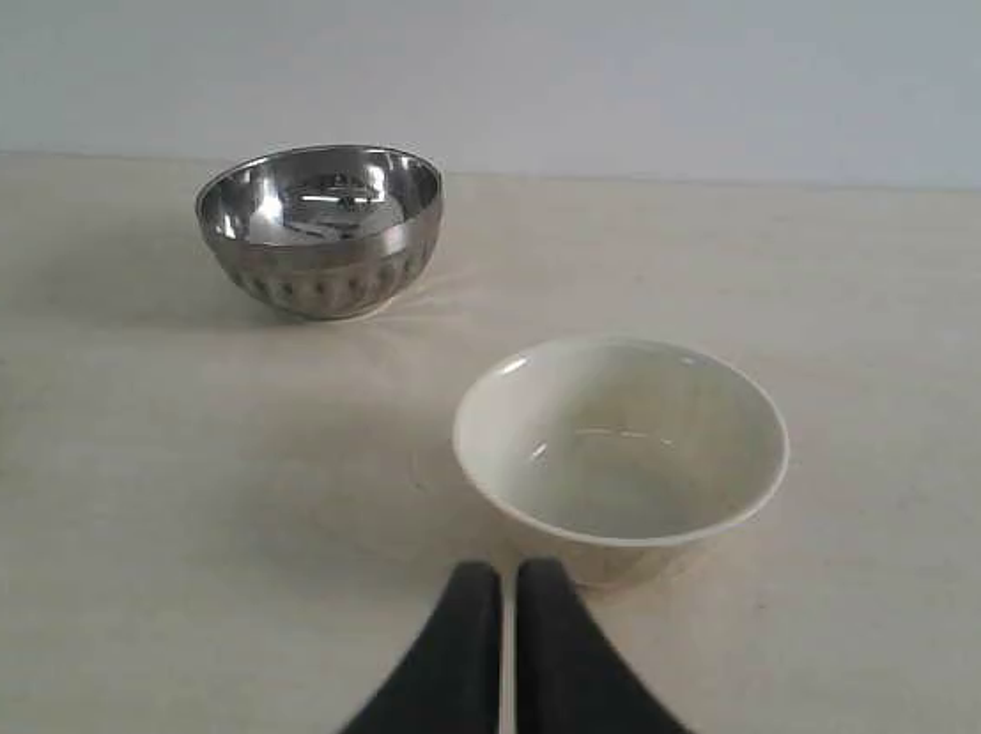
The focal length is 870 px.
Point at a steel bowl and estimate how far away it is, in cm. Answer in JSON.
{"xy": [351, 248], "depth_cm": 45.2}
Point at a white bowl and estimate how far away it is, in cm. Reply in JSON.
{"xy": [618, 450], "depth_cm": 40.8}
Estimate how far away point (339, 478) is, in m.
0.396
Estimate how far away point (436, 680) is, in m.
0.085
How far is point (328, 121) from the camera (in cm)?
66.7
